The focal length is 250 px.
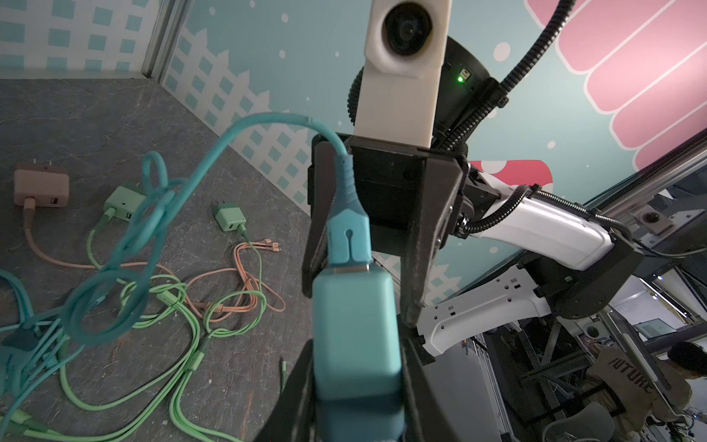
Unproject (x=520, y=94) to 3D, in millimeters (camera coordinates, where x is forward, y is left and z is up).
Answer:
(524, -344, 235)

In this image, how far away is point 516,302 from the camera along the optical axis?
358mm

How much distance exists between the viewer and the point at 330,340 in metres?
0.072

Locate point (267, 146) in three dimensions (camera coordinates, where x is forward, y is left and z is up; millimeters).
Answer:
(665, 245, 167)

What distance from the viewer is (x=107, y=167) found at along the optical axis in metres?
0.388

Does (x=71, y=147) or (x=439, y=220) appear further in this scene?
(x=71, y=147)

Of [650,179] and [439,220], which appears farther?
[650,179]

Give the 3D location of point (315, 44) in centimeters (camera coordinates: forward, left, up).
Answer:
(54.8, 9.4, 34.9)

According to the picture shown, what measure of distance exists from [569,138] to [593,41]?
0.171 meters

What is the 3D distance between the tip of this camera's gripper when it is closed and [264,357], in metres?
0.353

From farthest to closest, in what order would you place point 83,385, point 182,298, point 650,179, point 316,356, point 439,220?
point 650,179 > point 182,298 > point 83,385 > point 439,220 > point 316,356

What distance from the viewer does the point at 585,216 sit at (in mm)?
286

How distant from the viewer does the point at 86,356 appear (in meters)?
0.257

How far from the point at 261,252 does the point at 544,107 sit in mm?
658

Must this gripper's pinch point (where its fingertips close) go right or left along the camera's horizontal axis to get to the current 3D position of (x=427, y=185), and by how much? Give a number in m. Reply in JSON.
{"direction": "right", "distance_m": 0.036}

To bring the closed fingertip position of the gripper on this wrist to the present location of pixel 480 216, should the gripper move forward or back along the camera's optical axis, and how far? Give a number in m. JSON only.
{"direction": "forward", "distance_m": 0.186}

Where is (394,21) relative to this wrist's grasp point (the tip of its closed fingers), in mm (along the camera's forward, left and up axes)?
(15, -17, 130)

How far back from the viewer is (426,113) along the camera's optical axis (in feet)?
0.437

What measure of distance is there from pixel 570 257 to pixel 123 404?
519 mm

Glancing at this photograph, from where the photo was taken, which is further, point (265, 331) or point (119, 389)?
point (265, 331)

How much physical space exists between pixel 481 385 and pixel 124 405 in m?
0.842

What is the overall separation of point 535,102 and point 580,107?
0.294 ft

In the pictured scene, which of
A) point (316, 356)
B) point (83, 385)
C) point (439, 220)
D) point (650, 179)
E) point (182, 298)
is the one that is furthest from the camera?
point (650, 179)

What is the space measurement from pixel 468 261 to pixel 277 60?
710 millimetres

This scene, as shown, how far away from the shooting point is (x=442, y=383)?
625 mm

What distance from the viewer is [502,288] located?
38.1 cm

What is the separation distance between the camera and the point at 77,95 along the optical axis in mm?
425
